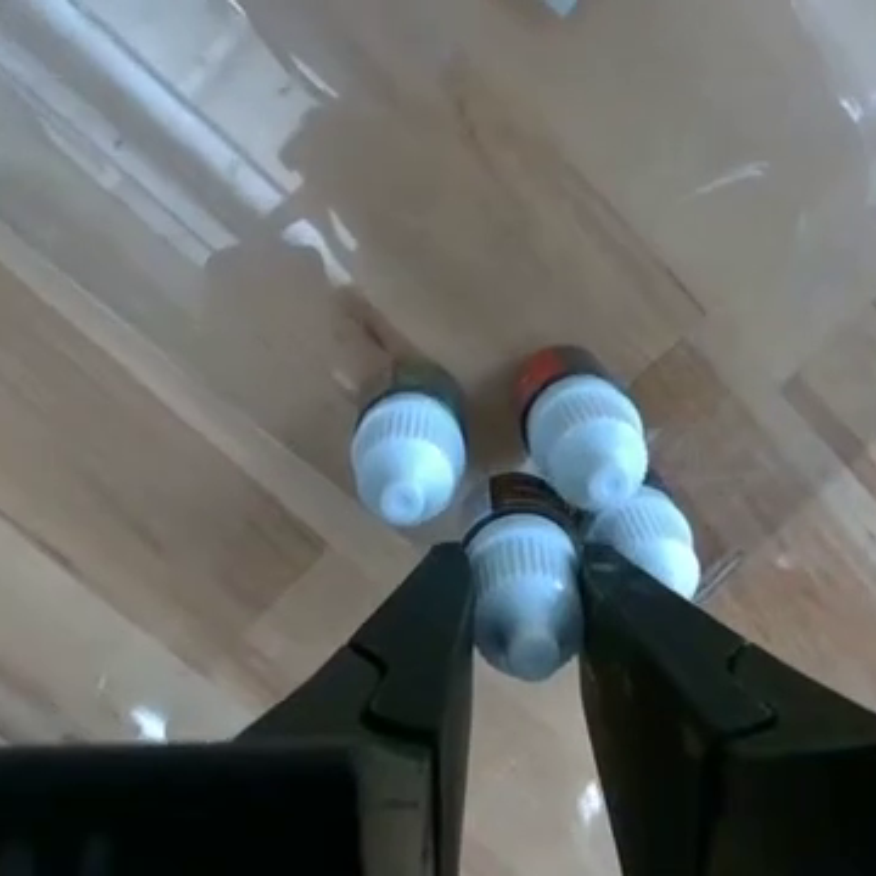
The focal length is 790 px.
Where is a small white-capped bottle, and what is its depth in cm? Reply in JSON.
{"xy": [410, 441], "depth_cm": 11.7}
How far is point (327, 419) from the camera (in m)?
0.158
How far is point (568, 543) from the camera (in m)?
0.105
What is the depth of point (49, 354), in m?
0.154
